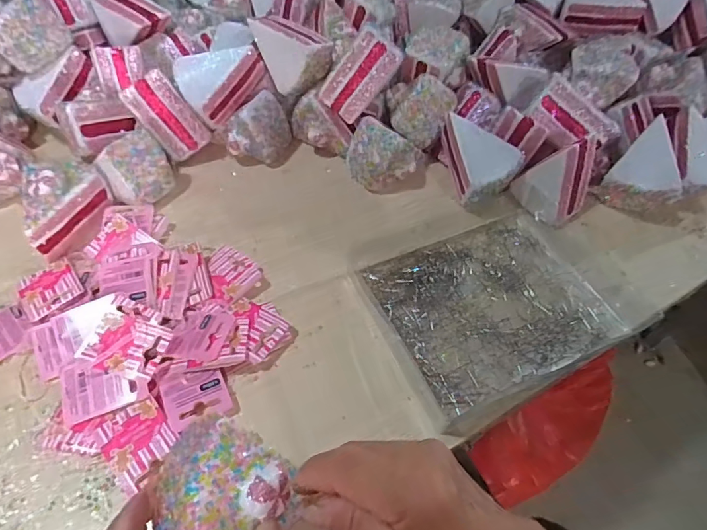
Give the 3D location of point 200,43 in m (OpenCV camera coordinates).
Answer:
(-0.197, -0.285, 0.586)

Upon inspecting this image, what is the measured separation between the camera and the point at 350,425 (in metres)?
0.354

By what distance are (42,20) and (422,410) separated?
55.8 centimetres

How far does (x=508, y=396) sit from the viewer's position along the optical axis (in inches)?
14.81

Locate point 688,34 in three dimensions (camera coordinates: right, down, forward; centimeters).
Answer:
(46.8, -32.3, 63.6)

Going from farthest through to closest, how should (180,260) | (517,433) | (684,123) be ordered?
(517,433)
(684,123)
(180,260)

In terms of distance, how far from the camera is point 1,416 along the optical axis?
34.7cm

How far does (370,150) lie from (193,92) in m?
0.198

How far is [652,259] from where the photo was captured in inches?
19.84

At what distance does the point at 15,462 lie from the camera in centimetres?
32.7

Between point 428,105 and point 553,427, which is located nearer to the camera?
point 428,105

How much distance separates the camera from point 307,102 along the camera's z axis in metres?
0.506

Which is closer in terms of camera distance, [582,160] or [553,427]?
[582,160]

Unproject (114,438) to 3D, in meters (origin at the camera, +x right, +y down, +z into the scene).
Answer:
(-0.172, 0.125, 0.328)

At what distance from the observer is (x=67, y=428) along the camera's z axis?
336 mm

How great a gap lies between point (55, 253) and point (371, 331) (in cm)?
30.8

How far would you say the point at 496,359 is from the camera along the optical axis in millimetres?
389

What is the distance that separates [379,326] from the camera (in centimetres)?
40.7

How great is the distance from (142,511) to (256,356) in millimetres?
150

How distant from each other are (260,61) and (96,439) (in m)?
0.409

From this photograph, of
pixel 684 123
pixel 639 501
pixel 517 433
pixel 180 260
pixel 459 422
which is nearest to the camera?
pixel 459 422

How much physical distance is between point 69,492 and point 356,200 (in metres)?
0.361

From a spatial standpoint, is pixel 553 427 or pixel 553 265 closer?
pixel 553 265
